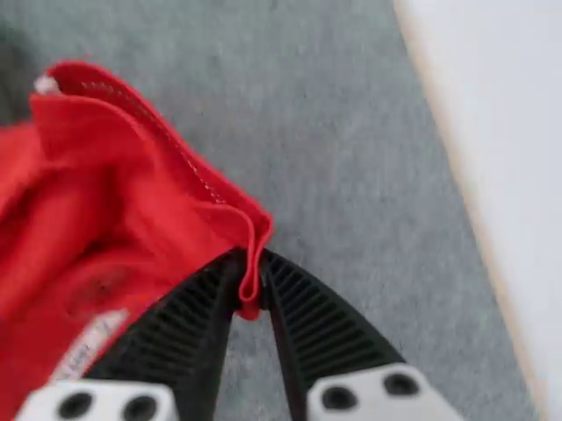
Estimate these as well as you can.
Q: Find the distance between the spot at pixel (32, 90) and the camera. Report lengths in millimetres. Digits only.
A: 193
Q: Given the red shirt at (97, 227) and the spot at pixel (111, 38), return the one closer to the camera.
A: red shirt at (97, 227)
Q: Which is closer: the spot at pixel (262, 177), the spot at pixel (218, 274)?
A: spot at pixel (218, 274)
